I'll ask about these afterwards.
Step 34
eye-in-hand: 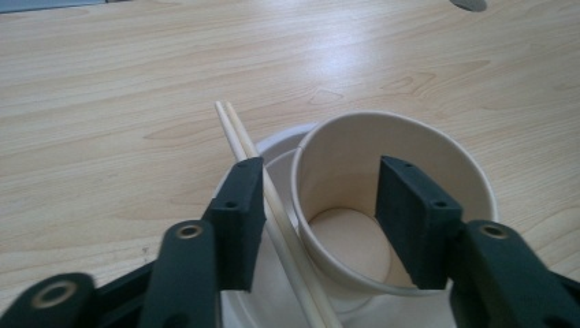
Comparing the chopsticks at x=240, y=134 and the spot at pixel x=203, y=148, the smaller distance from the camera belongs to the chopsticks at x=240, y=134.
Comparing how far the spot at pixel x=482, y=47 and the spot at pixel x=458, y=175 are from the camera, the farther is the spot at pixel x=482, y=47.
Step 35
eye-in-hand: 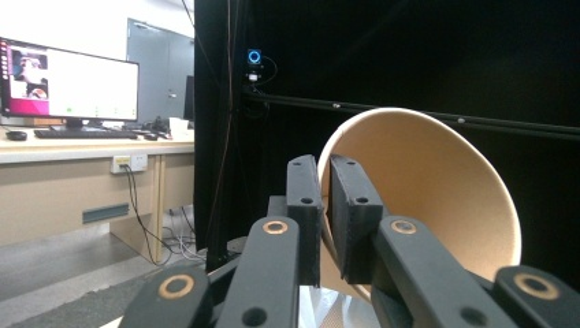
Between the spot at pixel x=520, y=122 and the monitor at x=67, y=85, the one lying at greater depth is the monitor at x=67, y=85.
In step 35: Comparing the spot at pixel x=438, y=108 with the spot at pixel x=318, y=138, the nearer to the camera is the spot at pixel x=438, y=108.
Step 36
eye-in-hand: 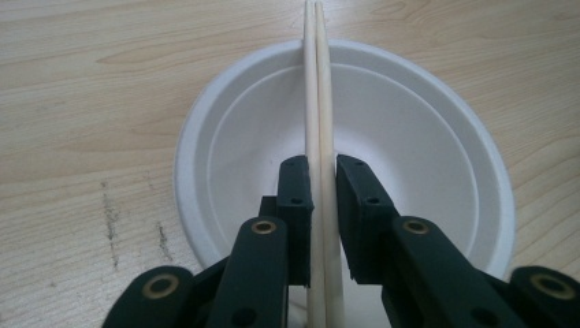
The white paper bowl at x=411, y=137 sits 15.5 cm from the camera.
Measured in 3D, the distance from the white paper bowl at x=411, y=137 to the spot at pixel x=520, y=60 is 16.0 cm.
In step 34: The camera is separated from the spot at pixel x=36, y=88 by 22.5 cm.
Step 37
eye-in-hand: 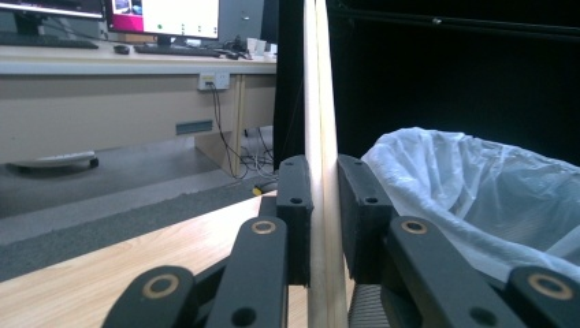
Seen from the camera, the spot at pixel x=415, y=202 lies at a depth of 20.3 cm.
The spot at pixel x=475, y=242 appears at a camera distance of 17.5 cm.
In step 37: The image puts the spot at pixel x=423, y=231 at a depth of 7.0 cm.
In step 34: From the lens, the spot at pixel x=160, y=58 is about 25.7 cm away.
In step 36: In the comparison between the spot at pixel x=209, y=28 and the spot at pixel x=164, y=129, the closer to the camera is the spot at pixel x=164, y=129.
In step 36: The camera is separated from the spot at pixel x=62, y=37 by 18.2 cm.
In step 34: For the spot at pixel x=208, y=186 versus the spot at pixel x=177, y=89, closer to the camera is the spot at pixel x=208, y=186.
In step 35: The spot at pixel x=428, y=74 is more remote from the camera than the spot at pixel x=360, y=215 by 101.6 cm.
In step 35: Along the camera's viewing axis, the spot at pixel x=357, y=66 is 125.8 cm out.
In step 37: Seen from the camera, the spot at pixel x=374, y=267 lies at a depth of 8.0 cm.
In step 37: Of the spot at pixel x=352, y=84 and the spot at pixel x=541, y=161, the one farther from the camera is the spot at pixel x=352, y=84.
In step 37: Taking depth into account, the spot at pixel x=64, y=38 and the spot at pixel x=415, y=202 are 182.8 cm apart.
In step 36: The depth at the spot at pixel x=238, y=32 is 20.5 cm.
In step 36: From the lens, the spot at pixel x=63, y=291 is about 12.4 cm away.
